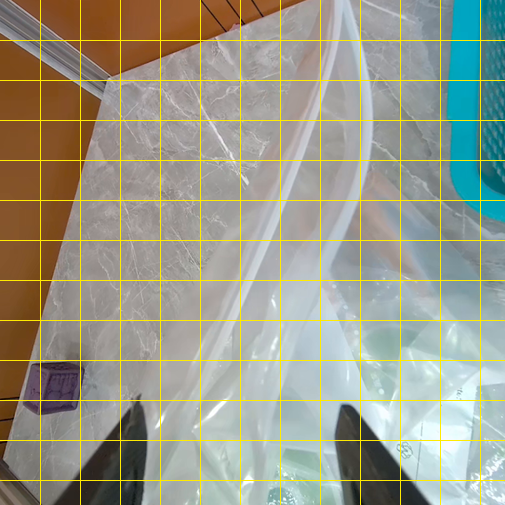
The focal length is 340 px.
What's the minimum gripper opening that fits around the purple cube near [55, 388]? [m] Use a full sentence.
A grasp on the purple cube near [55, 388] requires a jaw opening of about 0.078 meters.
